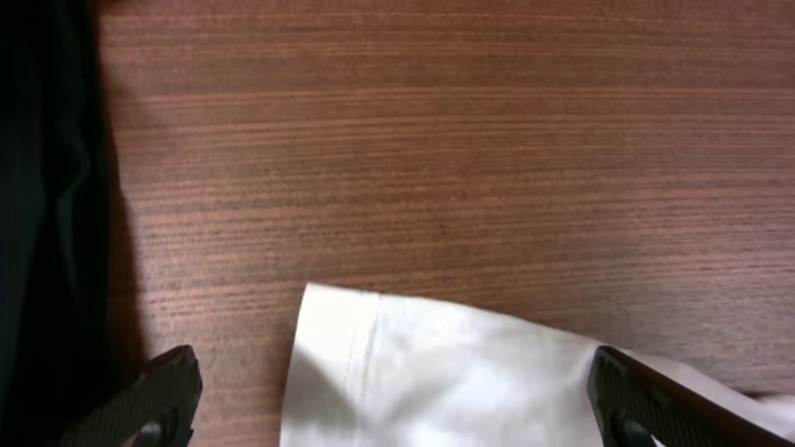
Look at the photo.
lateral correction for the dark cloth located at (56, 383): left
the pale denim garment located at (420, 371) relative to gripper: right: 1 centimetre, down: 3 centimetres, forward: 3 centimetres
